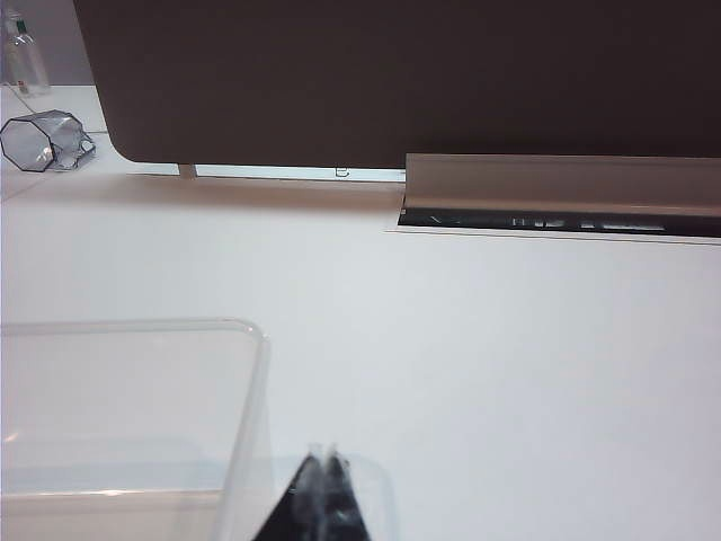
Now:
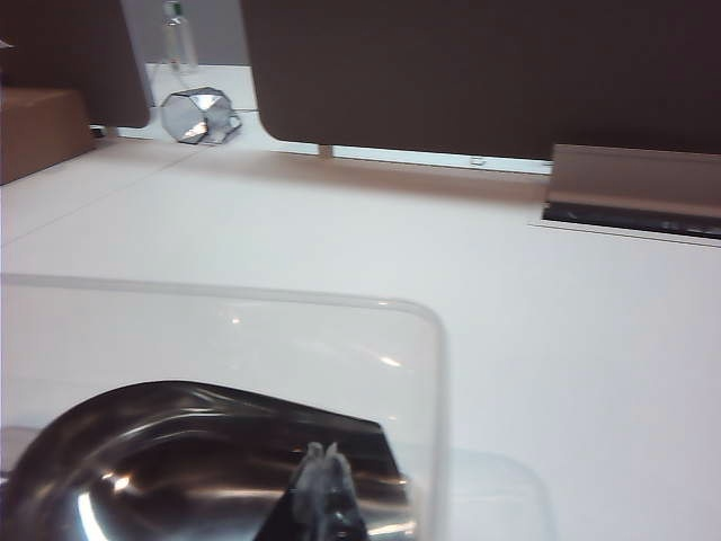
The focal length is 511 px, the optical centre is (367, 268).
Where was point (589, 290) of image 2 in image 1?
[438, 287]
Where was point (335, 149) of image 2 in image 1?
[198, 168]
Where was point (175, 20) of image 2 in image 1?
[19, 39]
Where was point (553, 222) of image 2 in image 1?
[408, 227]
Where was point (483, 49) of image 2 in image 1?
[330, 66]
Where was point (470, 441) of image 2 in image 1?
[321, 447]
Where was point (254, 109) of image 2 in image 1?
[105, 131]
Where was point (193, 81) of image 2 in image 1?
[42, 104]
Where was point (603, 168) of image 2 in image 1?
[450, 174]
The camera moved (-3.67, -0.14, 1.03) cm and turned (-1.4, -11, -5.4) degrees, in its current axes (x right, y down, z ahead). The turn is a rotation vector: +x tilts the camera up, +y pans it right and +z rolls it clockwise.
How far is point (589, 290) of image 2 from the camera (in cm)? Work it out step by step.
In image 1: (438, 287)
Lens distortion: small
Corrected for the turn = (438, 287) rotated by (1.4, 11, 5.4) degrees = (540, 287)
Shift in x = 540 - 589 = -49 px
Pixels from centre = 540 - 367 = 173 px
Depth = (focal length * move right - pixels from centre * move ahead) / shift = (511 * (-3.67) - 173 * 1.03) / (-49) = (-1875.37 - 178.19) / (-49) = -2053.56 / (-49) = 41.9 cm
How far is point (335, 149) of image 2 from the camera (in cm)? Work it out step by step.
In image 1: (198, 168)
Lens distortion: small
Corrected for the turn = (198, 168) rotated by (1.4, 11, 5.4) degrees = (311, 149)
Shift in x = 311 - 335 = -24 px
Pixels from centre = 311 - 367 = -56 px
Depth = (focal length * move right - pixels from centre * move ahead) / shift = (511 * (-3.67) - (-56) * 1.03) / (-24) = (-1875.37 - (-57.68)) / (-24) = -1817.69 / (-24) = 75.7 cm
